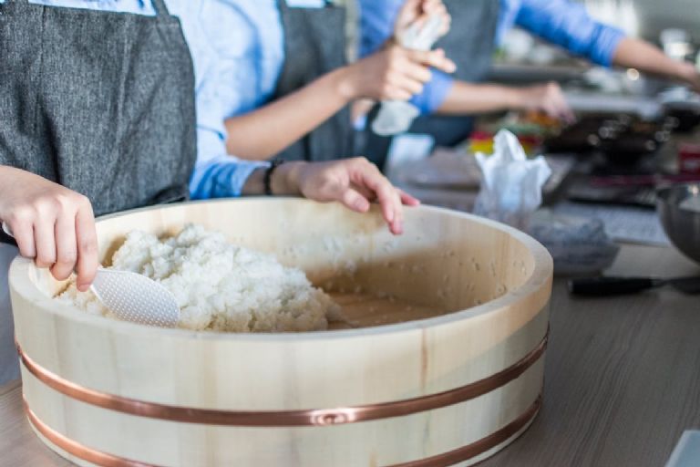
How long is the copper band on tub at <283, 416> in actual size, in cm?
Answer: 41.6
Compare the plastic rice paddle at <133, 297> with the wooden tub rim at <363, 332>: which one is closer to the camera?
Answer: wooden tub rim
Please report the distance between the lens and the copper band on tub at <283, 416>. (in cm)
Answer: 98.9
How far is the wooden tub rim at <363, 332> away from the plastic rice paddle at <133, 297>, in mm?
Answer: 277
